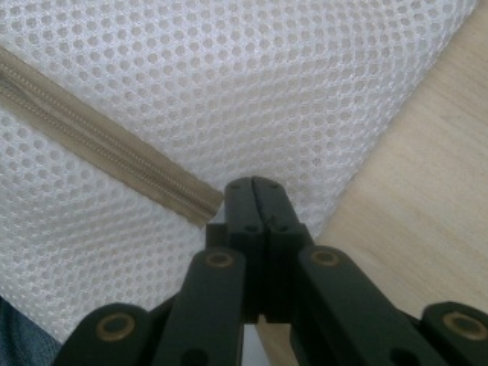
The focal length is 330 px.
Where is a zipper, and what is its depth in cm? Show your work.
Pixel: (58, 113)
Opposite edges: (41, 129), (67, 91)
Span in pixels = √((67 - 41)² + (129 - 91)²) = 46 px
Actual span ≈ 1.5 cm
Depth = focal length × actual span / span in pixels = 330 × 1.5 / 46 = 10.8 cm
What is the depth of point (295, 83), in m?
0.108
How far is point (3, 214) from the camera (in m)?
0.115
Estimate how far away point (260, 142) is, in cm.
11.1
